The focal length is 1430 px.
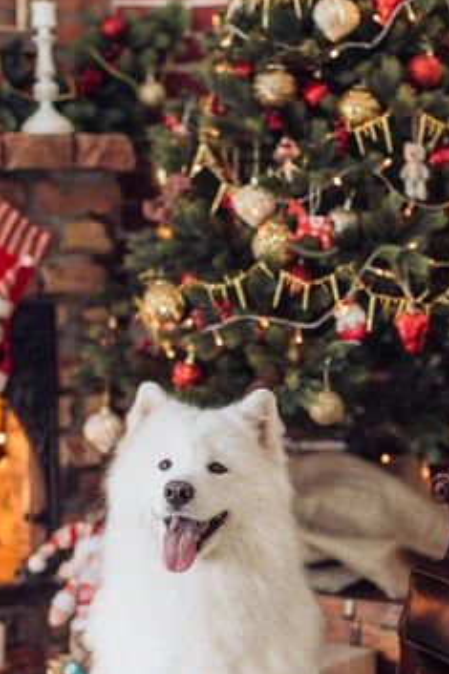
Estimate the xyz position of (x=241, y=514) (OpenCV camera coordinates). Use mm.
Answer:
(30, 309, 2480)

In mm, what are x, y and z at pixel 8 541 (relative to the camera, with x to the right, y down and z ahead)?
(-612, 579, 4030)

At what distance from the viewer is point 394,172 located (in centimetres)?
364

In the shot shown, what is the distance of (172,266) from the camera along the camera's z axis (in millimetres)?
3774

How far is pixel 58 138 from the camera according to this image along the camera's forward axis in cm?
389

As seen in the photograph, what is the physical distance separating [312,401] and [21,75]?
53.3 inches

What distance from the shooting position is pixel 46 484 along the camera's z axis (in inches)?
157

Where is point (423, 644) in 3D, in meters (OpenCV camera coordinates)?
(0.39, 0.60, 2.80)

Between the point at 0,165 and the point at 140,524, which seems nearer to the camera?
the point at 140,524

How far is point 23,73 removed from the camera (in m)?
4.11

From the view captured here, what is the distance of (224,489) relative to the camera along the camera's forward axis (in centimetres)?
246

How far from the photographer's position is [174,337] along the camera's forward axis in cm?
373

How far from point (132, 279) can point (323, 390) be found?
774 mm

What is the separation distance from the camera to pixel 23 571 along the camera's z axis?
3937 mm

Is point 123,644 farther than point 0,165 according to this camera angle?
No

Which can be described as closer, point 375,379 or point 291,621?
point 291,621

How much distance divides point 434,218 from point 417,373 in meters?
0.47

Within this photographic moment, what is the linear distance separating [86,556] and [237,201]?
968 mm

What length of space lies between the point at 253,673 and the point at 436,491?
66cm

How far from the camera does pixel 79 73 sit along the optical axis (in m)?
4.23

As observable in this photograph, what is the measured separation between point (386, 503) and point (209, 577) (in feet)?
4.35
